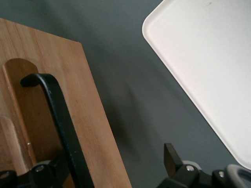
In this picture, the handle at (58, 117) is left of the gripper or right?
left

